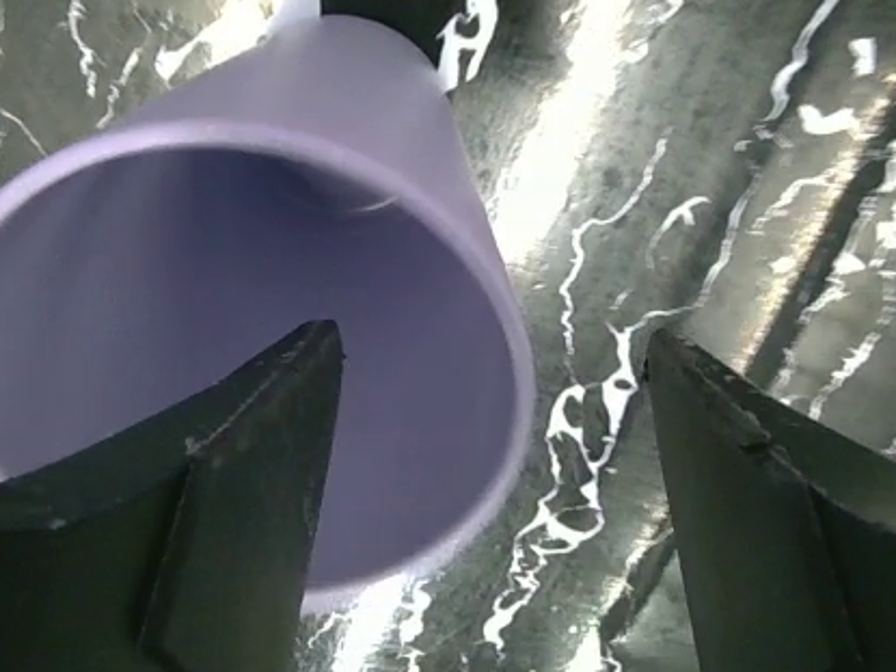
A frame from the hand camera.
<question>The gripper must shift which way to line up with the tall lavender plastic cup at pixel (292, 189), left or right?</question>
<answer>left</answer>
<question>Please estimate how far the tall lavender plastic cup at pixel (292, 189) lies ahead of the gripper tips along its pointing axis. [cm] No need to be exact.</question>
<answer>8cm</answer>
